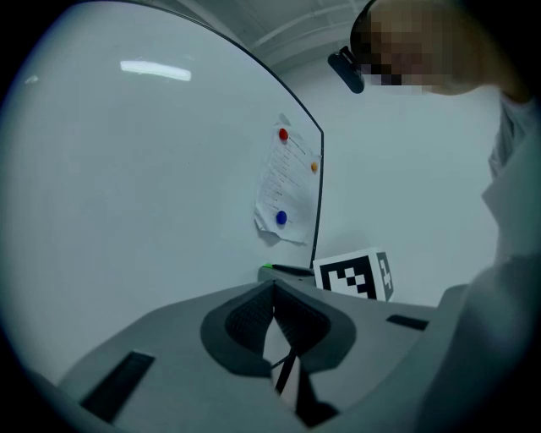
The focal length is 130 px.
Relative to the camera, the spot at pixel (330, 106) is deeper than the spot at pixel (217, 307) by 64 centimetres.
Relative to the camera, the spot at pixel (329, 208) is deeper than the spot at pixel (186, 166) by 42 centimetres.
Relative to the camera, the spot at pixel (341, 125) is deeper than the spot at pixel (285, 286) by 53 centimetres.
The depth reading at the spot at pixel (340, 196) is 55 centimetres.
